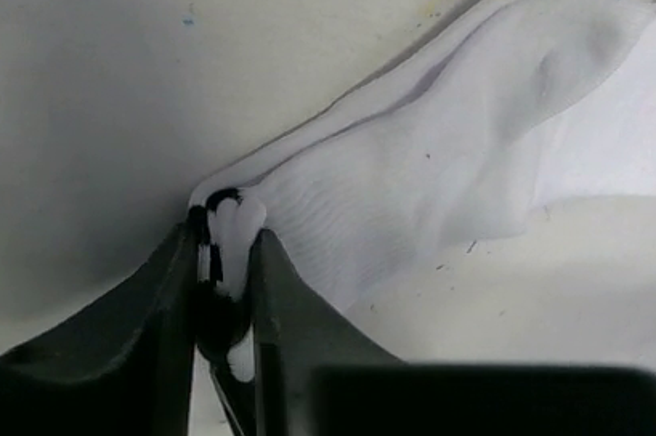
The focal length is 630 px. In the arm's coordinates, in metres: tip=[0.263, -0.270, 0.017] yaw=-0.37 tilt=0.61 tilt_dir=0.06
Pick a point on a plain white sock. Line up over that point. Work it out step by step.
Plain white sock: pixel (496, 138)
Spot straight below the gripper: (227, 240)
Offset right in the image ≈ 0.087 m
Offset up in the image ≈ 0.002 m
Image right, in the arm's axes = (cos(yaw), sin(yaw)) = (cos(-0.37), sin(-0.37)) = (0.932, -0.362)
Image up, in the arm's axes = (-sin(yaw), cos(yaw)) = (0.362, 0.932)
Move = offset right * image right + offset up * image up = 0.087 * (0.932, -0.362) + 0.002 * (0.362, 0.932) = (0.082, -0.030) m
Goal = tip + move = (0.263, -0.270) + (0.082, -0.030) = (0.345, -0.300) m
Distance to move = sqrt(0.082^2 + (-0.030)^2) = 0.087 m
Lined up to begin with (within 0.02 m)? 0.087 >= 0.02, so no
